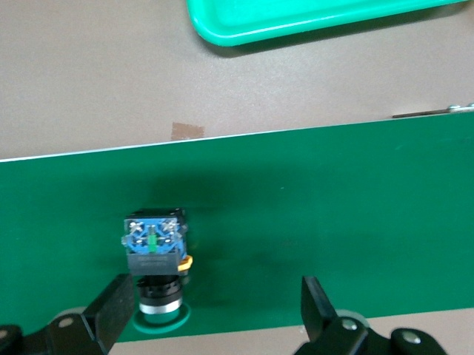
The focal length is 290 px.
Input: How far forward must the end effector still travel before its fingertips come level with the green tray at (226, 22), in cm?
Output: 10
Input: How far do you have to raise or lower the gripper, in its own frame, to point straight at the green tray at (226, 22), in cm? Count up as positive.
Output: 18
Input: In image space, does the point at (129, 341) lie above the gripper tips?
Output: no
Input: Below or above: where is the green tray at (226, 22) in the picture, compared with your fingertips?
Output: above
